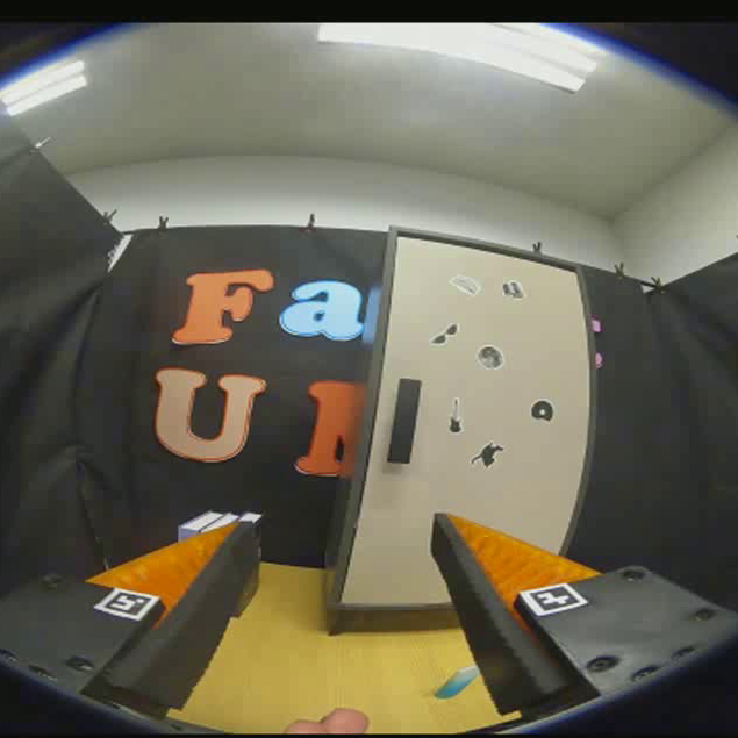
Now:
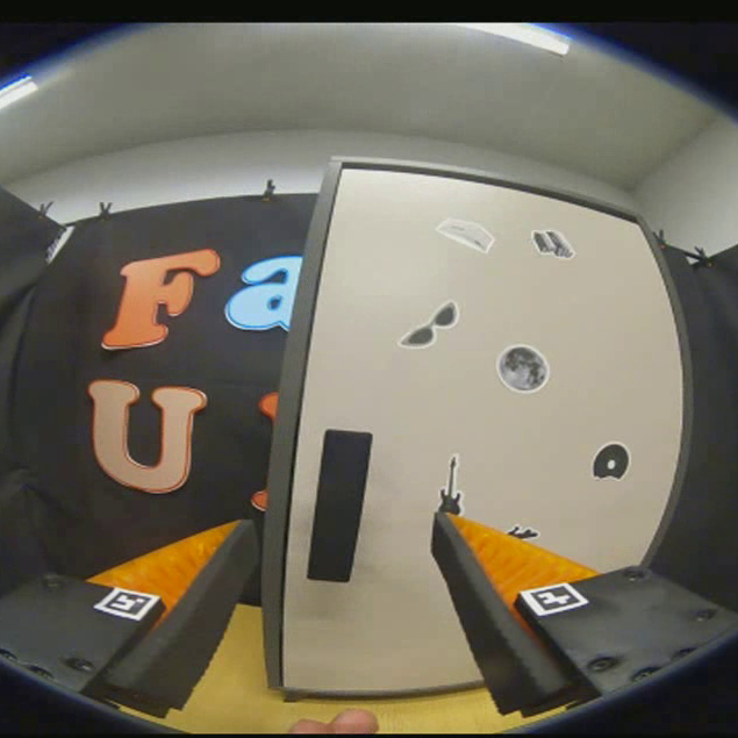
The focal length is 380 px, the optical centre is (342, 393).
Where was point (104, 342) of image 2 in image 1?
[174, 337]
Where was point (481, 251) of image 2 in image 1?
[472, 295]
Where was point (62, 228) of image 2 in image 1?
[121, 235]
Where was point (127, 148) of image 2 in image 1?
[156, 161]
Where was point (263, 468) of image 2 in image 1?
[307, 440]
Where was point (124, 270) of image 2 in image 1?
[190, 280]
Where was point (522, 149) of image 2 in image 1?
[515, 186]
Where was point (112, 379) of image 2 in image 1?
[180, 368]
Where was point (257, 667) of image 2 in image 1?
[310, 603]
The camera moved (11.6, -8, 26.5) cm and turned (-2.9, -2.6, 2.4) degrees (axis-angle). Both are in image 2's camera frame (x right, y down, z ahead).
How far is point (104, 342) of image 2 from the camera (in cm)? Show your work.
Match in image 1: (174, 337)
Lens distortion: too large to triangulate
Estimated depth ≈ 83.0 cm
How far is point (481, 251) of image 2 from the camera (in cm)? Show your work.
Match in image 1: (472, 295)
Lens distortion: too large to triangulate
Estimated depth ≈ 32.3 cm
